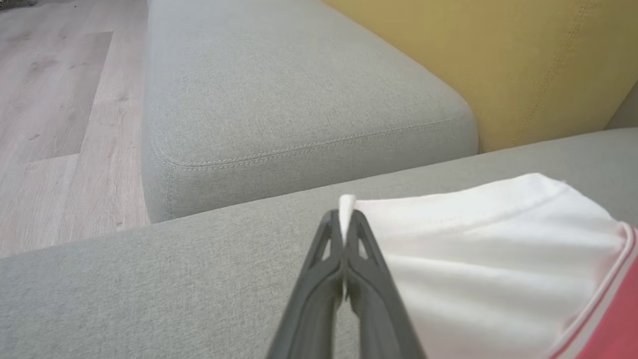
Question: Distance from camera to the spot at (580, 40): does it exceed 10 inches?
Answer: yes

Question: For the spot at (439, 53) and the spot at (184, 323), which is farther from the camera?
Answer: the spot at (439, 53)

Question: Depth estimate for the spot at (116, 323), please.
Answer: 8.2 inches

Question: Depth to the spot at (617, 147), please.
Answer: 15.8 inches

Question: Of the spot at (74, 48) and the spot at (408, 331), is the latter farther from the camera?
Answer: no

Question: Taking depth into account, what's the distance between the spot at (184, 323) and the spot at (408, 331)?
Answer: 7.5 inches

